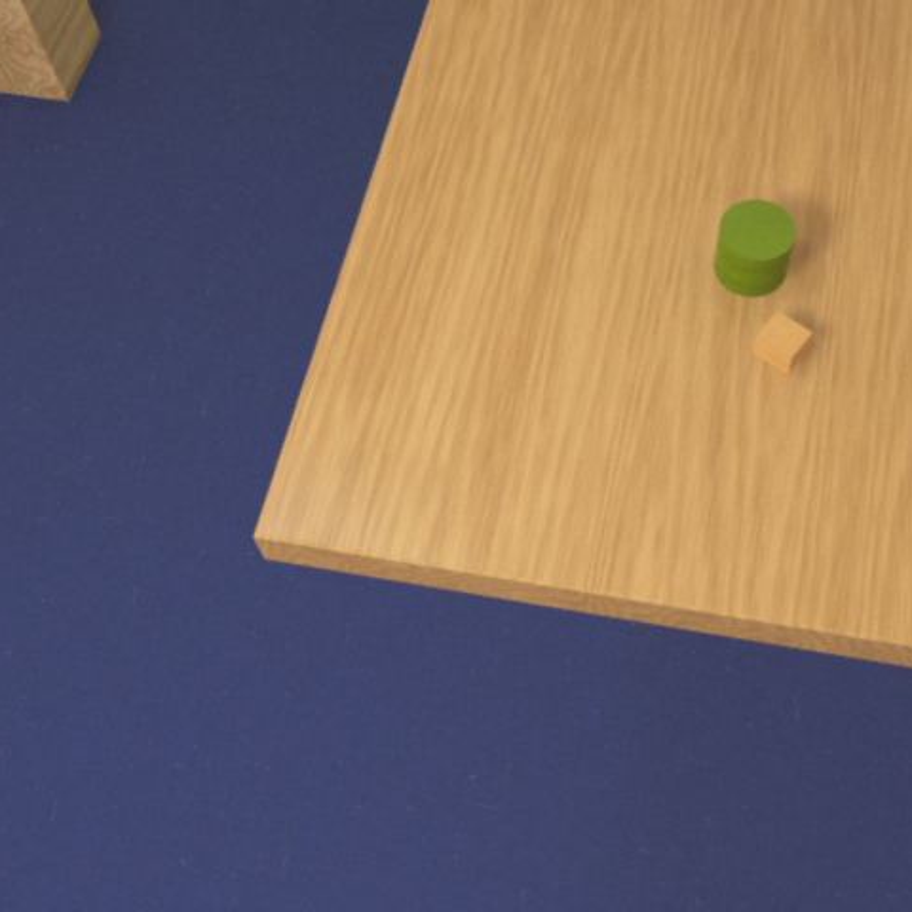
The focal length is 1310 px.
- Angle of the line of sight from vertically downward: 29 degrees
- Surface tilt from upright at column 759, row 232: 90 degrees
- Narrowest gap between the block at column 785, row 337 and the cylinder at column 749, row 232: 0.9 in
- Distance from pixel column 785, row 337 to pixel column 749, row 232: 2.4 in
